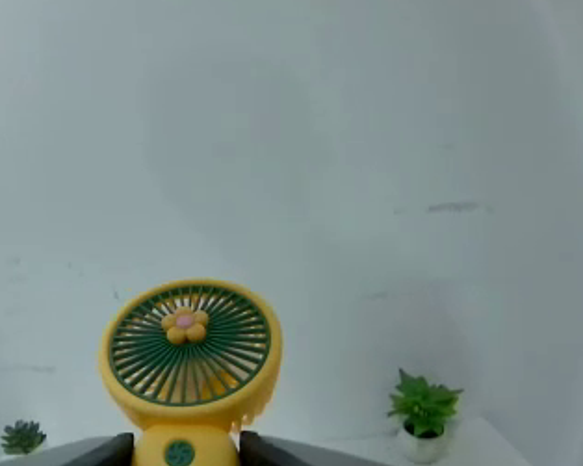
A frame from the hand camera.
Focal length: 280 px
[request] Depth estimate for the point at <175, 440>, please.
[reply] Relative to the camera, the point at <175, 440> sits at a depth of 74 mm.
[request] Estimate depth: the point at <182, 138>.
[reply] From the viewpoint of this photo, the point at <182, 138> is 345 mm away.
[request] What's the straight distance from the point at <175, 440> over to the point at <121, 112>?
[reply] Measured point to point, the point at <175, 440> and the point at <121, 112> are 412 mm apart.
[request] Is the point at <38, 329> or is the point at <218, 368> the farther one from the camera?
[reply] Comparing the point at <38, 329> with the point at <218, 368>, the object at greater depth is the point at <38, 329>.
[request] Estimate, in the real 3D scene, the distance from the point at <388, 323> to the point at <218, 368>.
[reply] The actual distance between the point at <388, 323> and the point at <218, 368> is close to 302 mm.
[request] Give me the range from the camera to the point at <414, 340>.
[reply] The camera depth at the point at <414, 340> is 350 mm.
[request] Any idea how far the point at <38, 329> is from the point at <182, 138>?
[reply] Straight-line distance, the point at <38, 329> to the point at <182, 138>: 380 mm.
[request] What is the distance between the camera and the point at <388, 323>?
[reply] The image puts the point at <388, 323> at a depth of 349 mm.
